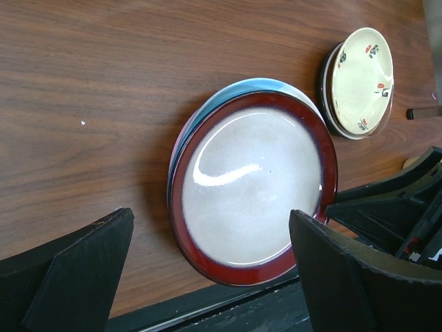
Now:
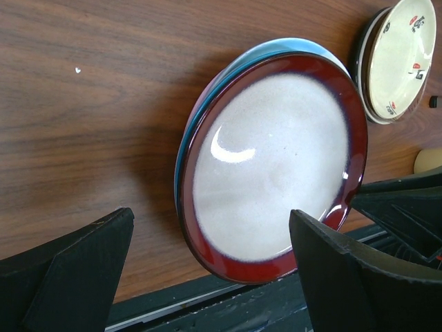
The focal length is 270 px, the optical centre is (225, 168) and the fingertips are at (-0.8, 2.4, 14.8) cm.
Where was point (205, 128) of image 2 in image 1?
[186, 157]
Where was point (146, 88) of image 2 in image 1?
[137, 131]
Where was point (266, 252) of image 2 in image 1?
[255, 258]
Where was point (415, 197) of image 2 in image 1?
[374, 202]
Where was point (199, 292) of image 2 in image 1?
[200, 306]
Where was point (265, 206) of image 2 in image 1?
[249, 218]
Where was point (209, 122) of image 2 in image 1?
[190, 153]
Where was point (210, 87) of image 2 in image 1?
[188, 124]
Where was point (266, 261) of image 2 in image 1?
[257, 266]
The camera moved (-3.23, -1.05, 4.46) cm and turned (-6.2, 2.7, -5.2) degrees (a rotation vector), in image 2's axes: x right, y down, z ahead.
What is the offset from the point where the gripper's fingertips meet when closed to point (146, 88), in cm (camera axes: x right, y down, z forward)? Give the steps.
In image 1: (137, 131)
Lens distortion: small
Without the rotation = (137, 131) rotated by (6.2, -2.7, 5.2) degrees = (126, 91)
Shift in x = 126 - 146 = -20 px
Pixels from centre = 126 - 225 = -99 px
Depth = (focal length × move right - pixels from centre × move ahead) / shift = (270 × (-3.23) - (-99) × 4.46) / (-20) = (-872.1 - (-441.54)) / (-20) = -430.56 / (-20) = 21.5 cm
Right of the camera = (x - centre x) × depth / focal length = (146 - 225) × 21.5 / 270 = -6.3 cm
Down from the camera = (y - centre y) × depth / focal length = (88 - 168) × 21.5 / 270 = -6.4 cm
Offset = (right, down, depth) - fingertips = (-6.3, -6.4, 21.5) - (-0.8, 2.4, 14.8) = (-5.5, -8.8, 6.7) cm
Would the fingertips close on that exact spot? no
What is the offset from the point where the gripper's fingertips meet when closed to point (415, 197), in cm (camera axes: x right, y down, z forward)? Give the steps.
In image 1: (374, 202)
Lens distortion: small
Without the rotation = (374, 202) rotated by (6.2, -2.7, 5.2) degrees = (354, 184)
Shift in x = 354 - 415 = -61 px
Pixels from centre = 354 - 225 = 129 px
Depth = (focal length × move right - pixels from centre × move ahead) / shift = (270 × (-3.23) - 129 × 4.46) / (-61) = (-872.1 - 575.34) / (-61) = -1447.44 / (-61) = 23.7 cm
Right of the camera ≈ 16.9 cm
Down from the camera ≈ 2.6 cm
Offset = (right, down, depth) - fingertips = (16.9, 2.6, 23.7) - (-0.8, 2.4, 14.8) = (17.7, 0.2, 8.9) cm
Would the fingertips close on that exact spot? no
